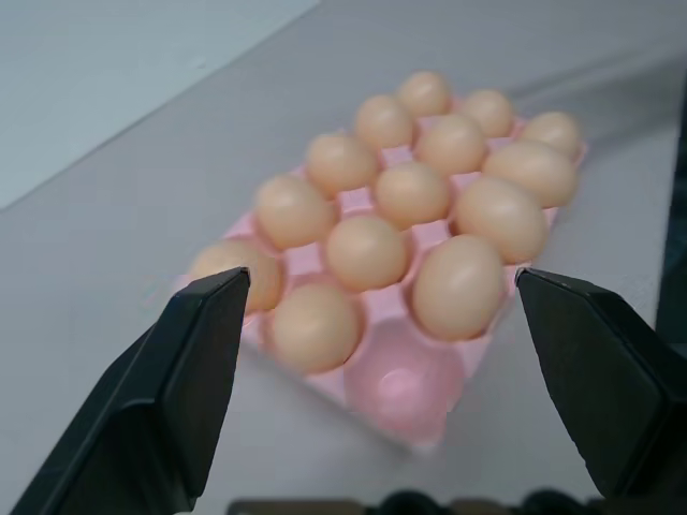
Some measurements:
In reality, the egg @ (458,289) is 3.7 cm wide.
